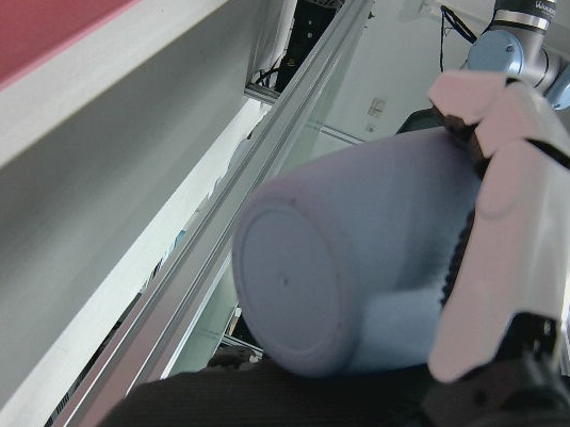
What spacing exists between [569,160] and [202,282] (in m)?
0.346

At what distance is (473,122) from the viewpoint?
0.348 ft

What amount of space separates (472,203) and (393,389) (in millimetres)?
45

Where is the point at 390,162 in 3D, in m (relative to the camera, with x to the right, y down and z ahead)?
(0.024, -0.011, 0.111)

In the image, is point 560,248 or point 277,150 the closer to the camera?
point 560,248

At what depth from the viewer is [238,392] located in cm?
8.9

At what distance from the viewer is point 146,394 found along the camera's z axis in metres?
0.088

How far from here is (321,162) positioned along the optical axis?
0.372ft

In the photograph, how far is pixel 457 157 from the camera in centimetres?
11.6

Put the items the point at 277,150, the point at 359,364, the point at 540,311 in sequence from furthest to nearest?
the point at 277,150 → the point at 359,364 → the point at 540,311

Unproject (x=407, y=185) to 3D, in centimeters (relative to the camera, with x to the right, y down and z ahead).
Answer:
(2.7, -0.6, 10.8)

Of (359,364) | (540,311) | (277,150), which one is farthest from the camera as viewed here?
(277,150)

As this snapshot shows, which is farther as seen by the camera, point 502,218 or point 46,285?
point 46,285

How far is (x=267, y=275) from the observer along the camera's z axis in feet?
0.377

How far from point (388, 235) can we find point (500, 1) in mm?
718

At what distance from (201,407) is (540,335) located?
5.5 cm

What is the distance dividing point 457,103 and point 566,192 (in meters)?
0.044

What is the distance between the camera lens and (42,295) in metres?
0.607

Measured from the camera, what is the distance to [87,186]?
60.3cm

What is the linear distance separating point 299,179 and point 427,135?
3.6 centimetres

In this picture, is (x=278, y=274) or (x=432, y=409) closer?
(x=432, y=409)

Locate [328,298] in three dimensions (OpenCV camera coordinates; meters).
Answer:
(0.009, 0.017, 0.101)

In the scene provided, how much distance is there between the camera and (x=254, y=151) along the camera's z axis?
55.2 cm
